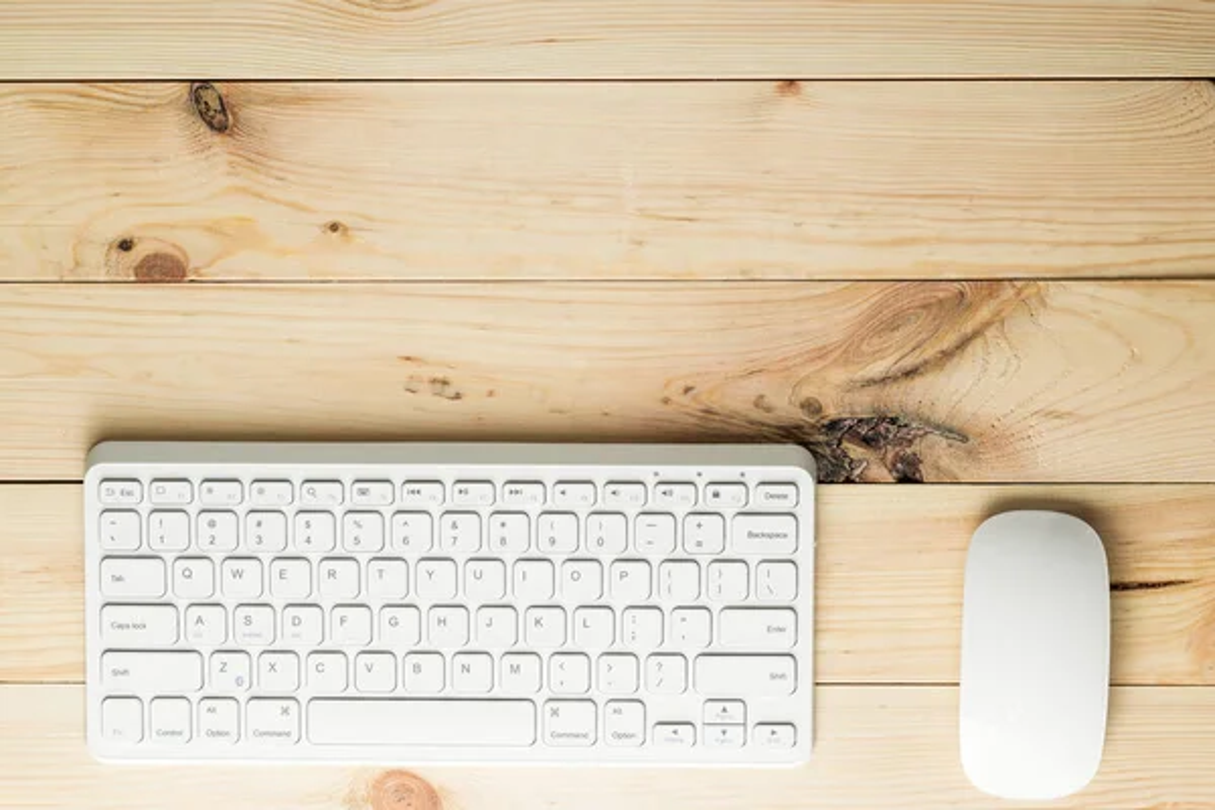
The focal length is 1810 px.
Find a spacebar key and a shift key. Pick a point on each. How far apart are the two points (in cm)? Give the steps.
Spacebar key: at (422, 721), depth ~ 72.7 cm
Shift key: at (746, 675), depth ~ 72.4 cm
Difference in the image plane ~ 13.1 cm
Depth difference = 72.7 - 72.4 = 0.3 cm
Total distance = sqrt(difference in the image plane**2 + depth difference**2) = sqrt(13.1**2 + 0.3**2) = 13.1 cm
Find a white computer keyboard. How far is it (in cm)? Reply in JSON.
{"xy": [450, 606], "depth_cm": 72.5}
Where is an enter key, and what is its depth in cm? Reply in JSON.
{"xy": [758, 628], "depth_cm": 72.2}
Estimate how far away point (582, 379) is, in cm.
73.0
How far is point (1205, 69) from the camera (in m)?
0.717
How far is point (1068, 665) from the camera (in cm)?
70.3
